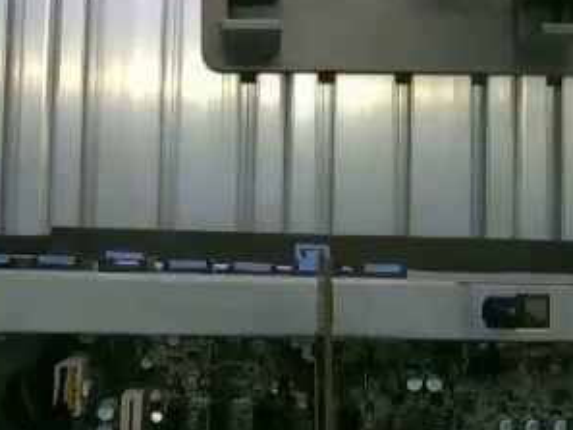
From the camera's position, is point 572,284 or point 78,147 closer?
point 572,284

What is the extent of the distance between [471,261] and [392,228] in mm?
43

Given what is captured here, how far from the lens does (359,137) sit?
391 millimetres

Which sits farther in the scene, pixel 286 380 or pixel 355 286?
pixel 286 380

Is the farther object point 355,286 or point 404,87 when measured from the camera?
point 404,87

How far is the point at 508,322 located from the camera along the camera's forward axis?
22.0 cm

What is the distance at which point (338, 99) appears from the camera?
15.41 inches

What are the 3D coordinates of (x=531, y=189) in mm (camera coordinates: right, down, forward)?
(126, -13, 393)

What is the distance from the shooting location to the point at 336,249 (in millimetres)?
372

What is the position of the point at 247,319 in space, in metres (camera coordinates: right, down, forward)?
(-0.011, 0.029, 0.215)

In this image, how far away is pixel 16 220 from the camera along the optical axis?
381 millimetres

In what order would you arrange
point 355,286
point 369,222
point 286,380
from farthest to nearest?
point 369,222
point 286,380
point 355,286

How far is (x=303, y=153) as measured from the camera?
0.389 meters

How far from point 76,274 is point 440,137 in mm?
233

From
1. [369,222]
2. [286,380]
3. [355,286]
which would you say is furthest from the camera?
[369,222]

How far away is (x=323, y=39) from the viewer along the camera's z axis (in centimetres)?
38.8

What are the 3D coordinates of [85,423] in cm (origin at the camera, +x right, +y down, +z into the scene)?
(-9.5, 9.8, 35.9)

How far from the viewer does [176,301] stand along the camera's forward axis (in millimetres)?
214

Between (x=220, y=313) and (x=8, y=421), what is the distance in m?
0.140

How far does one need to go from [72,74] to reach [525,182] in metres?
0.238

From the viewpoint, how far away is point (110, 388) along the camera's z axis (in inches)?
14.15

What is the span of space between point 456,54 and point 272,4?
9.6cm

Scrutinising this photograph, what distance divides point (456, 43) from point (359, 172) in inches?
3.24
